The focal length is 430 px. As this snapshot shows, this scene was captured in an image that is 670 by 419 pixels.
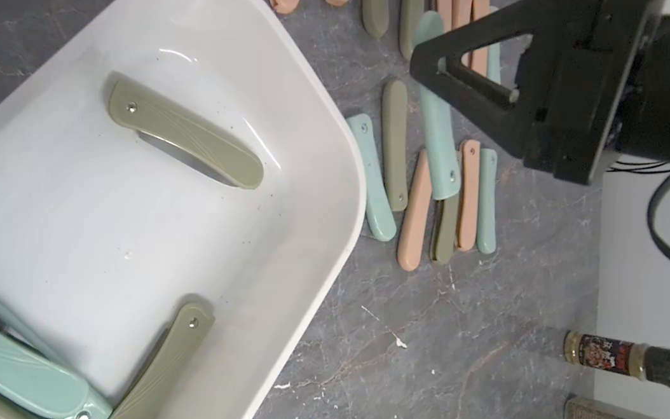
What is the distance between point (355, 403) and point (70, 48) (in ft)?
0.983

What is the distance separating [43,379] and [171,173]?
0.389 ft

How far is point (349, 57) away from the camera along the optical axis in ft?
1.111

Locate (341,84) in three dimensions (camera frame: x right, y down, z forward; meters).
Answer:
(0.002, -0.088, 0.334)

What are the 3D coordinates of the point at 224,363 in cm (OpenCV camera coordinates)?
(-6.4, 8.2, 23.2)

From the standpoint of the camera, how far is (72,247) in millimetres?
202

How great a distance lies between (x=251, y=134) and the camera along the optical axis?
27.8cm

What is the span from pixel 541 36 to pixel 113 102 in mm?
200

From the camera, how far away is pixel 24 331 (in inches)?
7.04

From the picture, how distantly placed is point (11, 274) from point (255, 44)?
6.42 inches

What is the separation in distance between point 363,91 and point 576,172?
0.194 metres

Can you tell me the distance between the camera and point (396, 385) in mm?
371

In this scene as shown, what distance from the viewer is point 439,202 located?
0.407m

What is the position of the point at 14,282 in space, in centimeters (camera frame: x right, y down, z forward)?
(-15.5, 3.3, 18.4)

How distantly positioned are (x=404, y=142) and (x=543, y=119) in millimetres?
177

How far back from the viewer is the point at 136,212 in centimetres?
22.5

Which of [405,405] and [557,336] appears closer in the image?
[405,405]

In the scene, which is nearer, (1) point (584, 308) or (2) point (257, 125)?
(2) point (257, 125)

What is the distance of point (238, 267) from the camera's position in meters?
0.268

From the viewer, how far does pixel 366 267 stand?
0.350m

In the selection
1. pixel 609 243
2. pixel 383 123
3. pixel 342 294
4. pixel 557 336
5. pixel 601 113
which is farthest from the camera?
pixel 609 243

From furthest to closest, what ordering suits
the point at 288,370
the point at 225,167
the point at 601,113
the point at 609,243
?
the point at 609,243
the point at 288,370
the point at 225,167
the point at 601,113

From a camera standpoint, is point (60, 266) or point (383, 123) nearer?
point (60, 266)
